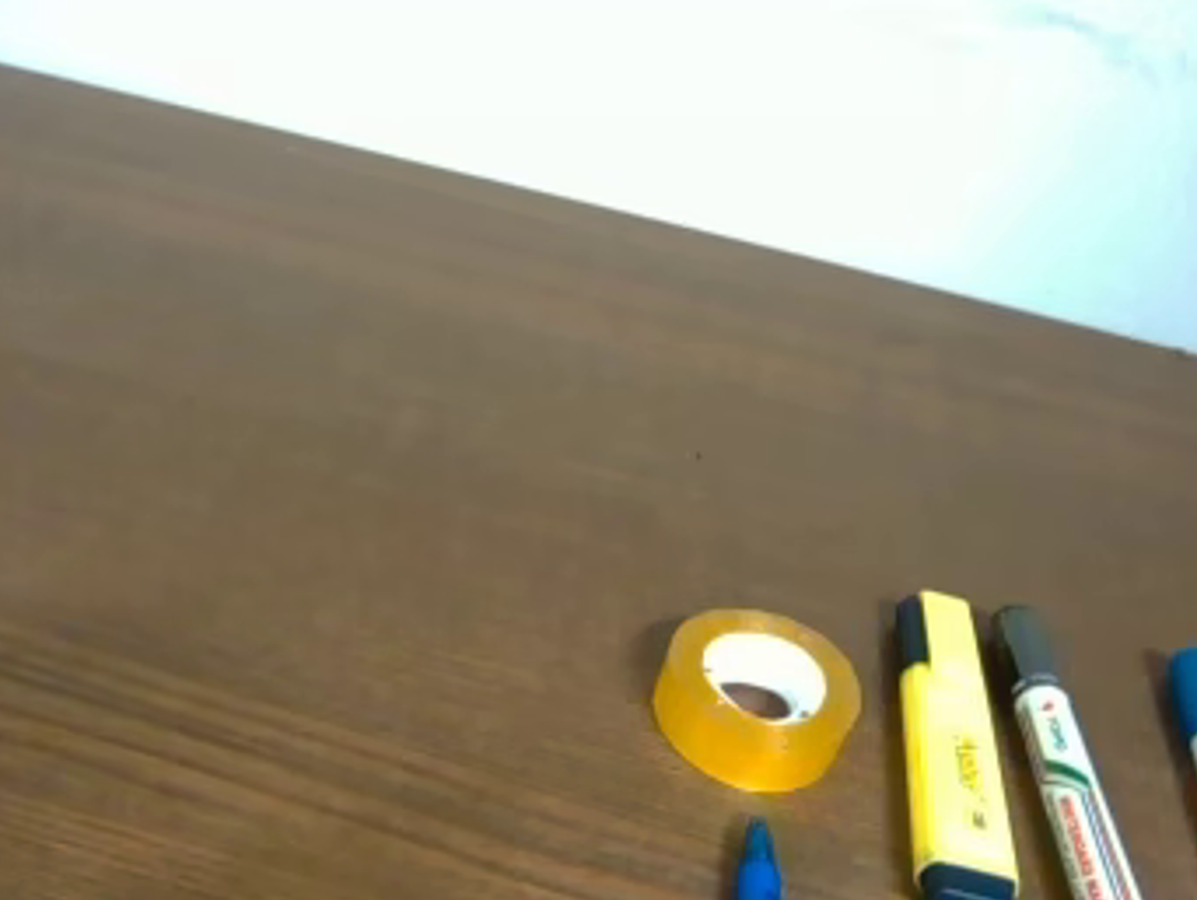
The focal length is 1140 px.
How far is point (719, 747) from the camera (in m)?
0.310
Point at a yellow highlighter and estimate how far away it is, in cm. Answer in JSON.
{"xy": [960, 828], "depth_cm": 29.6}
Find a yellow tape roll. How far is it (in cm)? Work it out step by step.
Location: (750, 660)
Opposite edges: (668, 656), (841, 742)
Size in pixels = √((841 - 668)² + (742 - 656)²) = 193 px
Actual size ≈ 5.2 cm
Depth = focal length · actual size / size in pixels = 1140 · 5.2 / 193 = 30.7 cm
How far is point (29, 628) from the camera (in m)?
0.313
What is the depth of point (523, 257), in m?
0.536
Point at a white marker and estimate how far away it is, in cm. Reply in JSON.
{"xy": [1093, 856], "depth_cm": 29.6}
